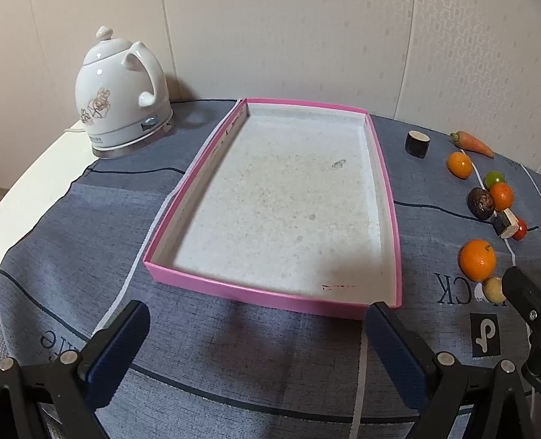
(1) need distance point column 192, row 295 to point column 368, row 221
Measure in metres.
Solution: 0.171
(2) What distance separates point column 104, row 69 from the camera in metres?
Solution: 0.247
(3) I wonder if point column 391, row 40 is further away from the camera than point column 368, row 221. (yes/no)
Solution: yes
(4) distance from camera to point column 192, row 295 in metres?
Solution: 0.189
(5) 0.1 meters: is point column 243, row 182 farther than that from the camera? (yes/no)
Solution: yes
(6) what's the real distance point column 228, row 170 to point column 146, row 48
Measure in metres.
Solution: 0.191
